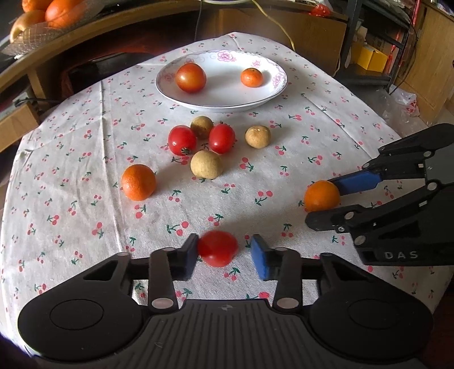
Question: Switching this landscape shot to portrait by rotating it 90 degrees to the left, is the red cherry tomato located at (218, 246) below or above the small orange located at (138, 178)?
Answer: above

Question: In a 1x2 grid whose cells are indexed by decreasing x, which cell contains the small orange located at (138, 178), column 1 or column 0?
Answer: column 1

